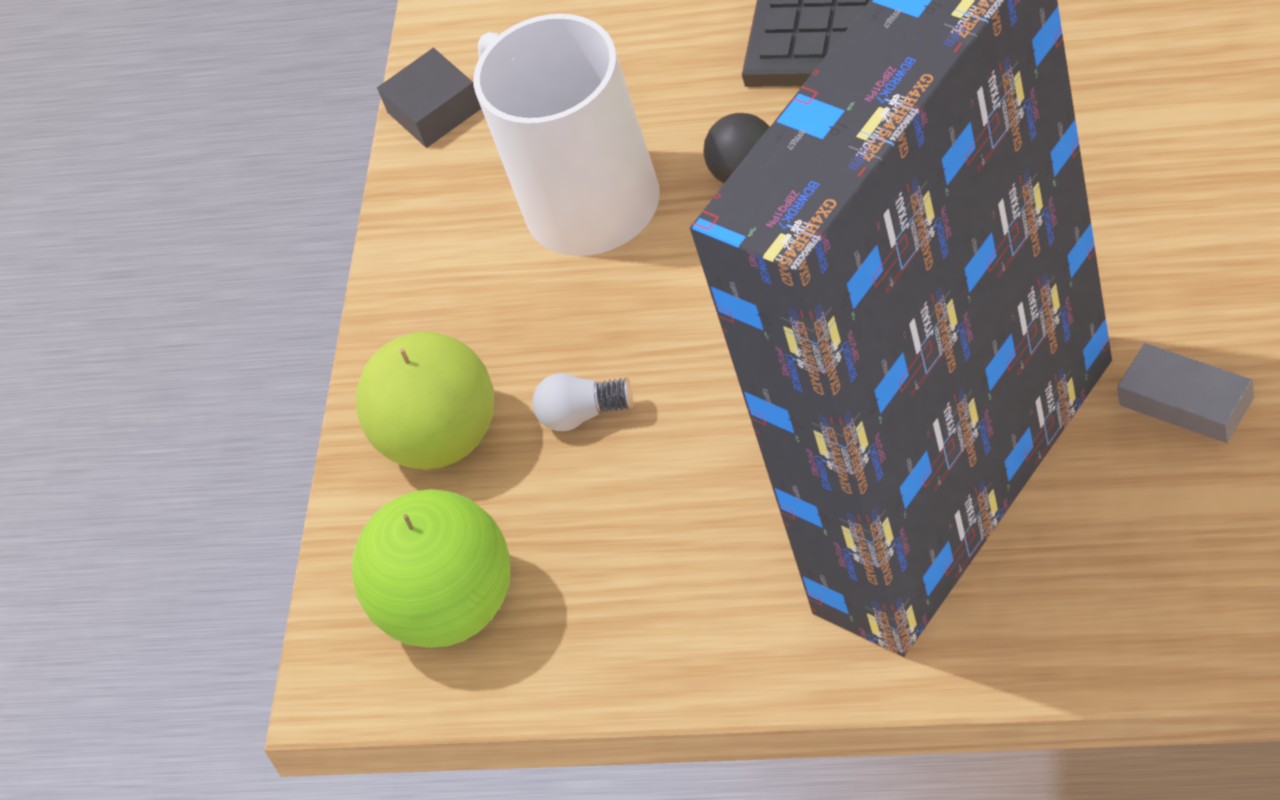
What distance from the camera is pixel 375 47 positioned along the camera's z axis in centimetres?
281.1

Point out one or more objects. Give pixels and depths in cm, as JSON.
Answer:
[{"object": "mug", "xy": [575, 152], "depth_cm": 152.5}]

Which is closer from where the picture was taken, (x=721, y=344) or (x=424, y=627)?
(x=424, y=627)

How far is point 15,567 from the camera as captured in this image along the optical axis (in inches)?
99.57

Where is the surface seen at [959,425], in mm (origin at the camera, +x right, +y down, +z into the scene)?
(145, 12, 1350)

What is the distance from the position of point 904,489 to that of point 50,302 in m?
1.530

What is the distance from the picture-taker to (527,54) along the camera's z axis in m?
1.563

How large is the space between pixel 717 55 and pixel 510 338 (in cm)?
21.3

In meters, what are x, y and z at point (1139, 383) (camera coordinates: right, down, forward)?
(0.241, -0.008, 1.441)

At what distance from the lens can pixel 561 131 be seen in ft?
4.957

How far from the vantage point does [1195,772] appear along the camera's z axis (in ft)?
7.132

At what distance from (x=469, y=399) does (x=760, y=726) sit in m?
0.228

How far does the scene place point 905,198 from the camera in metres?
1.223

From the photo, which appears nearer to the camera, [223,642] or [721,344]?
[721,344]

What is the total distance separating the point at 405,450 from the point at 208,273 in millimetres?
1234

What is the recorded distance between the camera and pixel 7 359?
267.4 centimetres

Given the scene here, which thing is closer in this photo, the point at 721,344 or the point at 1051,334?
the point at 1051,334

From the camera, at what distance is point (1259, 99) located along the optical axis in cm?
155.2
